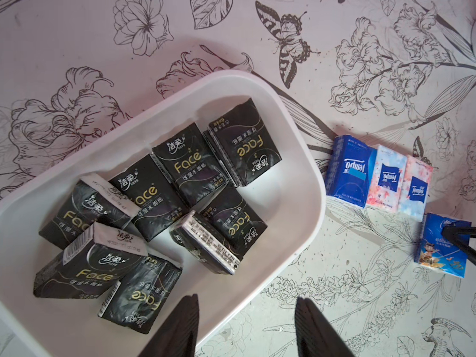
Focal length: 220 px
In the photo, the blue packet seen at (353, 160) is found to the right of the gripper.
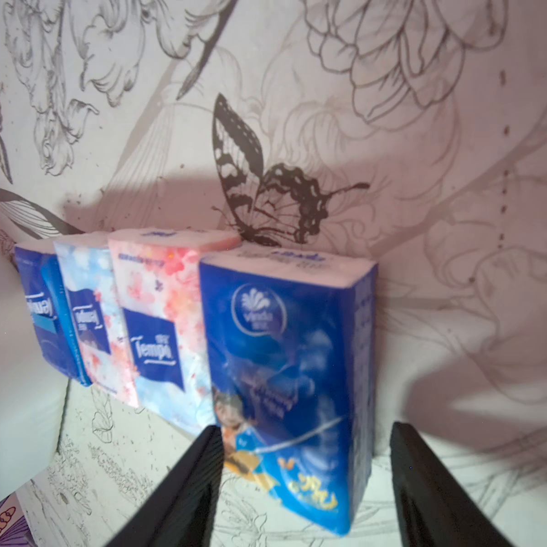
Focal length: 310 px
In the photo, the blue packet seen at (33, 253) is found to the left of the gripper.
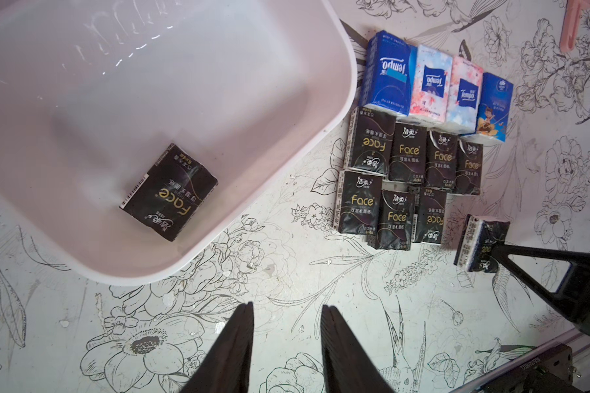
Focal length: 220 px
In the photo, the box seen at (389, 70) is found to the right of the gripper.
